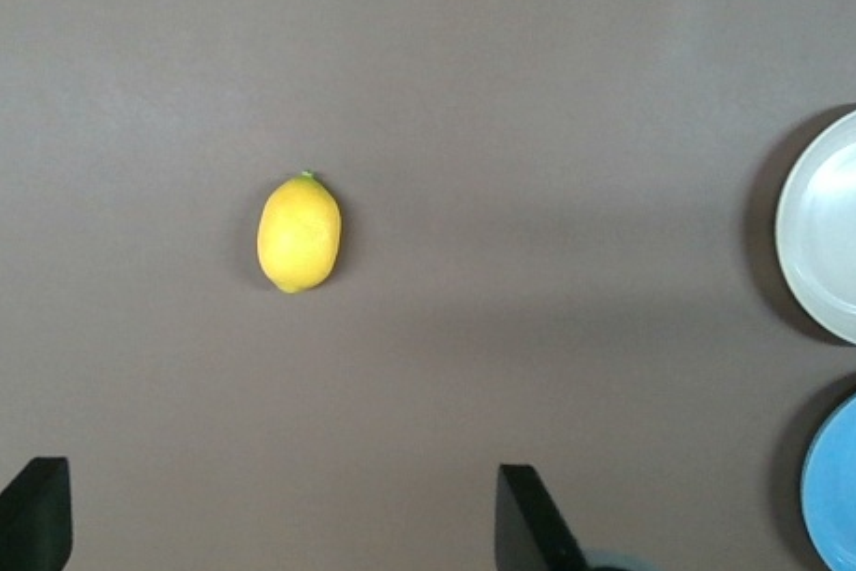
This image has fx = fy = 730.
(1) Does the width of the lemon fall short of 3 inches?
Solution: Yes.
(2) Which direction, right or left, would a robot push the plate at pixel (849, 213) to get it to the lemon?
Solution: Left.
